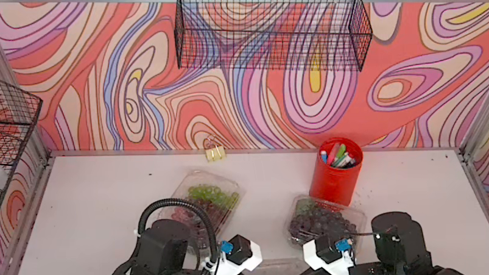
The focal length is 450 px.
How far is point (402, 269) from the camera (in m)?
0.621
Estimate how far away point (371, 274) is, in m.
0.669
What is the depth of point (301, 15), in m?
0.984
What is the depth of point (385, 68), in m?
1.069
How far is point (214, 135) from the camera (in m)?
1.222
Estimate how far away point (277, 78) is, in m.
1.104
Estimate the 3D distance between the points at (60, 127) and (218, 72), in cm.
46.1
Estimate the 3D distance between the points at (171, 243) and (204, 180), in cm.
51.0
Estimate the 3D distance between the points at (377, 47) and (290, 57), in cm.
20.1
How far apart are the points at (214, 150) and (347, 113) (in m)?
0.366
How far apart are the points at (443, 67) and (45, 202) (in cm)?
104.0
